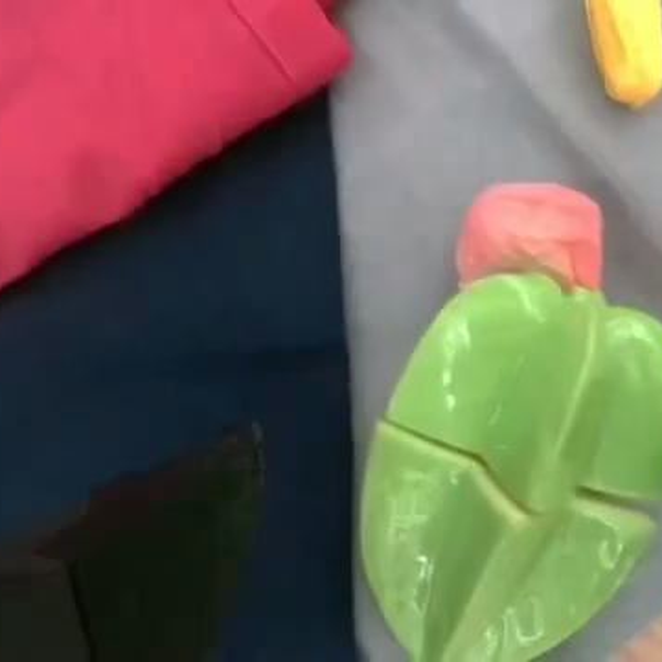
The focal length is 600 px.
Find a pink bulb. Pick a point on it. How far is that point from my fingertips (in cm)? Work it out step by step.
Where the fingertips would meet: pixel (475, 441), depth ≈ 11.0 cm
Pink bulb: pixel (530, 234), depth ≈ 12.1 cm
Forward = object depth - fingertip depth = 12.1 - 11.0 = 1.1 cm
Right of the fingertips ≈ 1.2 cm
Down from the fingertips ≈ -4.0 cm
Total distance = sqrt(forward^2 + right^2 + down^2) = sqrt(1.1^2 + 1.2^2 + (-4.0)^2) = 4.3 cm
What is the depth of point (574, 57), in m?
0.148
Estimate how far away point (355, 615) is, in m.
0.134
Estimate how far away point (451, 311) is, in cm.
11.0
